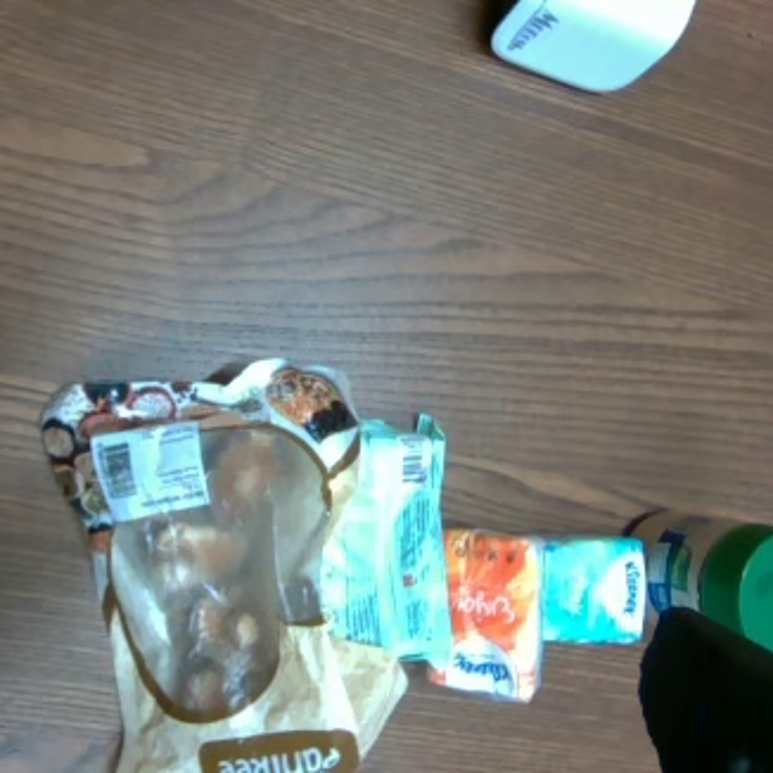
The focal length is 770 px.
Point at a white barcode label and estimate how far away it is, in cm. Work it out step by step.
Position in the image: (152, 475)
Edges: (98, 480), (202, 464)
Size in pixels = sqrt((202 - 98)^2 + (480 - 464)^2) = 105 px
Actual size: about 4.8 cm
Depth = focal length * actual size / size in pixels = 770 * 4.8 / 105 = 35.2 cm
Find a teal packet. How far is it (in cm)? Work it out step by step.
Position in the image: (593, 567)
Edges: (595, 539), (595, 641)
Size in pixels = 641 - 539 = 102 px
Actual size: about 5.3 cm
Depth = focal length * actual size / size in pixels = 770 * 5.3 / 102 = 40.0 cm
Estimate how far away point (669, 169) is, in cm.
46.4
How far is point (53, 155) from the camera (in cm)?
37.2
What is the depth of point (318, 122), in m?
0.409
